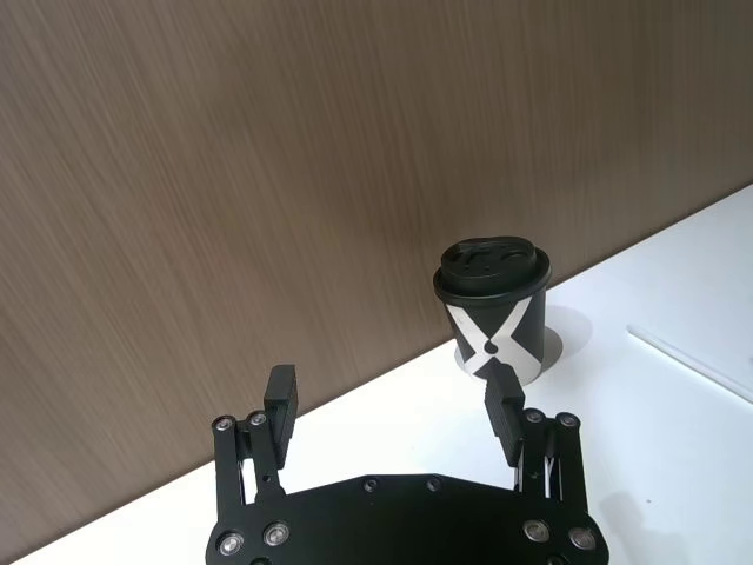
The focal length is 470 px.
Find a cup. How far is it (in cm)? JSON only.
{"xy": [490, 279], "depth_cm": 33.0}
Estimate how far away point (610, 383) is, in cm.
36.2
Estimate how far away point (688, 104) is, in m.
0.513
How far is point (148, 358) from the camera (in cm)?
34.7
